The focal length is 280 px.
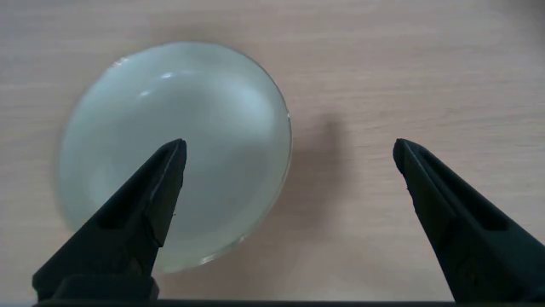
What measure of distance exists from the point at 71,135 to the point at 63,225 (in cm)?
5.8

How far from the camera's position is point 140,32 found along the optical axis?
22.8cm

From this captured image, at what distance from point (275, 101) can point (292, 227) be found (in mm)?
78

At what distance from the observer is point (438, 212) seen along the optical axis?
86mm

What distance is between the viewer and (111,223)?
0.077m

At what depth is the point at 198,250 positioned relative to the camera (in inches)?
5.91

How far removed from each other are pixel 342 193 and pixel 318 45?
112 millimetres

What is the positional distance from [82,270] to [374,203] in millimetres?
141

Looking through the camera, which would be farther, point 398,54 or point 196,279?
point 398,54

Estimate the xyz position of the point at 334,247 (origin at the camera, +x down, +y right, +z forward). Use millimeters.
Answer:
(52, 34, 153)

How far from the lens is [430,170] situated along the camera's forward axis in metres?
0.096

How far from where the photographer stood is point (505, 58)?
0.618 feet

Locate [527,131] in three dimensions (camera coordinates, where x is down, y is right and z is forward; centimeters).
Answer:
(-1.3, 15.6, 16.7)

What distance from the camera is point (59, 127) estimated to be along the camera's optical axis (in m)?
0.199

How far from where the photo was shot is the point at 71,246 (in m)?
0.068

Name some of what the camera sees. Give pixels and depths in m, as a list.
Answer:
- dish (200, 124): 0.189 m

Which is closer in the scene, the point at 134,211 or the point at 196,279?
the point at 134,211

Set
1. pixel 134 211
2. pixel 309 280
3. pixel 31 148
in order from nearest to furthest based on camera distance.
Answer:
pixel 134 211 < pixel 309 280 < pixel 31 148
